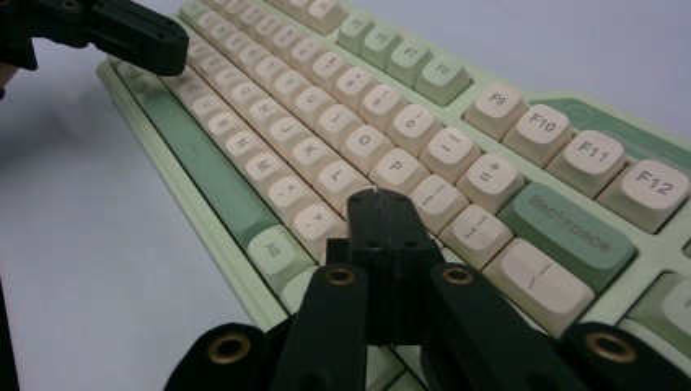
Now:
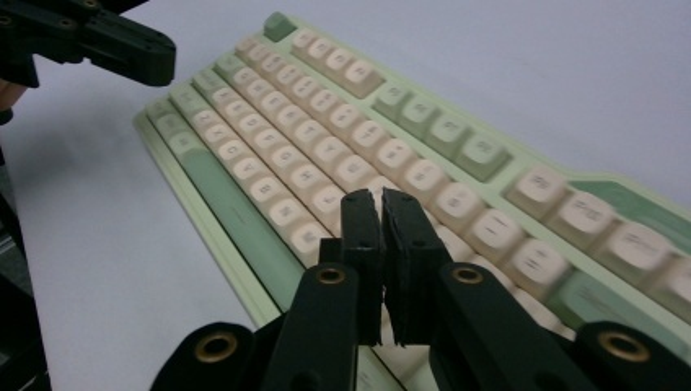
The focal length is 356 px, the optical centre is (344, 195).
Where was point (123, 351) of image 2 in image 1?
[82, 290]
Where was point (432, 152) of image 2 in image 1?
[394, 81]
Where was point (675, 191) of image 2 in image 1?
[643, 117]
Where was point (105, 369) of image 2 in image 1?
[63, 307]
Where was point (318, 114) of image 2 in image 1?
[280, 51]
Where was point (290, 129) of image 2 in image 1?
[252, 67]
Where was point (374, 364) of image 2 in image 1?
hidden
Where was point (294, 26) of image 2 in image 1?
out of view
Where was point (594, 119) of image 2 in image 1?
[566, 53]
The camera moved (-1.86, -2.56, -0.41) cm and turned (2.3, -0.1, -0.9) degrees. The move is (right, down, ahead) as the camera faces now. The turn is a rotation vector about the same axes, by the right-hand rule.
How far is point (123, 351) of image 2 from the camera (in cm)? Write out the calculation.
Same point in image 1: (82, 290)
Lens distortion: small
Corrected for the turn = (82, 290) rotated by (-2.3, 0.1, 0.9) degrees = (78, 301)
Parallax in y = 301 - 351 = -50 px
Pixels from centre = 301 - 195 = 106 px
Depth = (focal length × move down - pixels from centre × move ahead) / parallax = (356 × (-2.56) - 106 × (-0.41)) / (-50) = (-911.36 - (-43.46)) / (-50) = -867.9 / (-50) = 17.4 cm
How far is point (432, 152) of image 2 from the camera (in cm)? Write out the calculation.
Same point in image 1: (394, 81)
Lens distortion: small
Corrected for the turn = (394, 81) rotated by (-2.3, 0.1, 0.9) degrees = (396, 97)
Parallax in y = 97 - 152 = -55 px
Pixels from centre = 97 - 195 = -98 px
Depth = (focal length × move down - pixels from centre × move ahead) / parallax = (356 × (-2.56) - (-98) × (-0.41)) / (-55) = (-911.36 - 40.18) / (-55) = -951.54 / (-55) = 17.3 cm
